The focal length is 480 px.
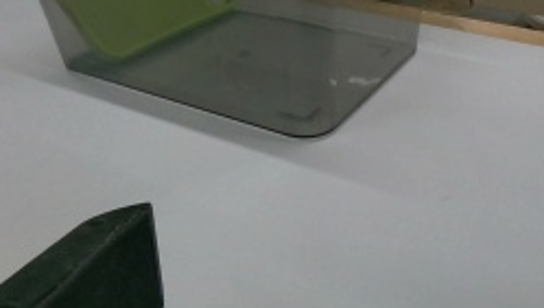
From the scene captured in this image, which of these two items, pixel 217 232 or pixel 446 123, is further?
pixel 446 123

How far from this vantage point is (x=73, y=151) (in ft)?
0.918

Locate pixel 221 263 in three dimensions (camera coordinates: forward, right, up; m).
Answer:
(0.199, -0.020, -0.046)

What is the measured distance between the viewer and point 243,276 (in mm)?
192

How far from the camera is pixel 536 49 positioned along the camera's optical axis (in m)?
0.361

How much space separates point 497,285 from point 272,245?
95mm

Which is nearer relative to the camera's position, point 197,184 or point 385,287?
point 385,287

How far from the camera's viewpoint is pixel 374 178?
0.782 ft

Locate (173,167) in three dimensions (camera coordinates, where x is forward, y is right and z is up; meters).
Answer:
(0.261, -0.051, -0.007)

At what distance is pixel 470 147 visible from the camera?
0.255 m

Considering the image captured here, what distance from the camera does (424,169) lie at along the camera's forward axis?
9.52 inches

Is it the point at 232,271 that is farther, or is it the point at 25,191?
the point at 25,191

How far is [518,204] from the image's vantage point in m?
0.213

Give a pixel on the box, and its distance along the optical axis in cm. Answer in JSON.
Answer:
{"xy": [239, 27], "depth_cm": 25.4}

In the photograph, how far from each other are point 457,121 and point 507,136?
3.1cm

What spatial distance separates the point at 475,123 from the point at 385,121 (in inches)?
2.14

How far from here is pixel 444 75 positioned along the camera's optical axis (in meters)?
0.331

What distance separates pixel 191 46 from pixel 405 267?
17.4 cm
